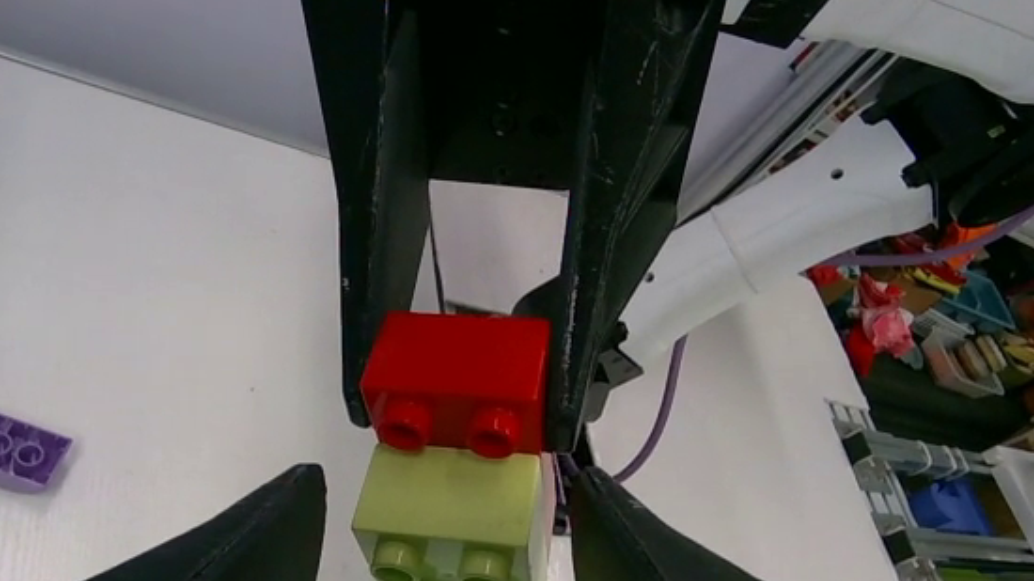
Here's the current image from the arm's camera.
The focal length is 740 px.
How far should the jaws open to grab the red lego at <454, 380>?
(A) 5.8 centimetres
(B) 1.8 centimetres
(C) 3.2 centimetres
C
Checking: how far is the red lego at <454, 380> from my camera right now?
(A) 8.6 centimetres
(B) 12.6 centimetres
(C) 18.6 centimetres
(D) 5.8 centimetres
B
